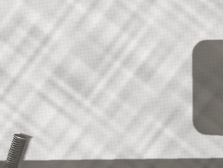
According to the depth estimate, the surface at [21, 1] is 0.112 meters from the camera.
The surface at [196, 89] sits 0.118 meters from the camera.
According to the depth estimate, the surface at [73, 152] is 0.116 meters from the camera.
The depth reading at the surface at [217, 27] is 0.117 meters.
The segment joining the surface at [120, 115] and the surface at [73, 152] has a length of 0.018 meters.
